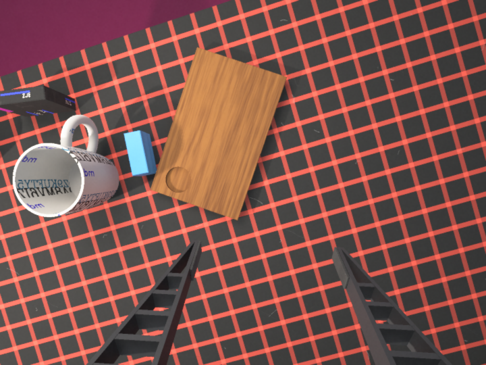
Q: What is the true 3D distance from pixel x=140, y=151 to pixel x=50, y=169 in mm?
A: 105
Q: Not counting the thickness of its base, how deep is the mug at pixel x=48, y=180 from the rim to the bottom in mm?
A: 66
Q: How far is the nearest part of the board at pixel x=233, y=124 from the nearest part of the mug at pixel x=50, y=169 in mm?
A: 45
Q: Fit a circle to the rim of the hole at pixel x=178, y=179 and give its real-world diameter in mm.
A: 32
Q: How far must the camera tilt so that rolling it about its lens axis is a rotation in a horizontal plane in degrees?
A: 3
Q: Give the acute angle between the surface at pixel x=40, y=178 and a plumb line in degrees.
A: 2
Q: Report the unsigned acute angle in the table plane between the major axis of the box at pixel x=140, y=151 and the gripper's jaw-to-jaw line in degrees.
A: 77
